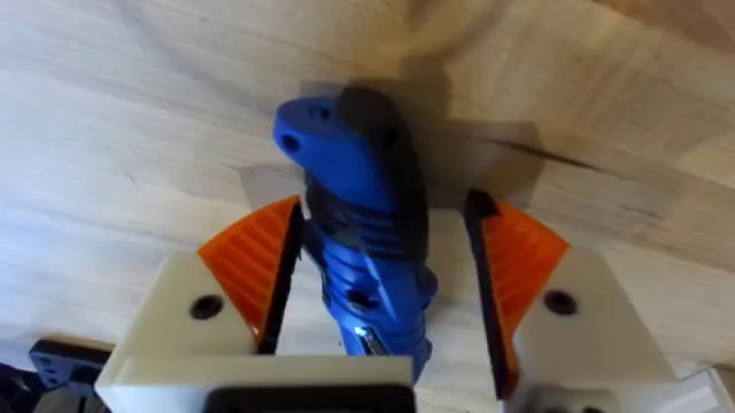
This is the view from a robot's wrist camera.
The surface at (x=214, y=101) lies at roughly seven inches from the camera.
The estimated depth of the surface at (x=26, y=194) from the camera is nine inches.
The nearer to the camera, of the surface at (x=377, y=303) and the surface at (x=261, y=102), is the surface at (x=261, y=102).
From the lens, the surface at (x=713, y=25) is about six inches away.
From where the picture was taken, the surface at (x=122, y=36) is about seven inches away.
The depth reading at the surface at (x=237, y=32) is seven inches.
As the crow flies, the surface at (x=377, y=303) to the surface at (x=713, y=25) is seven inches.
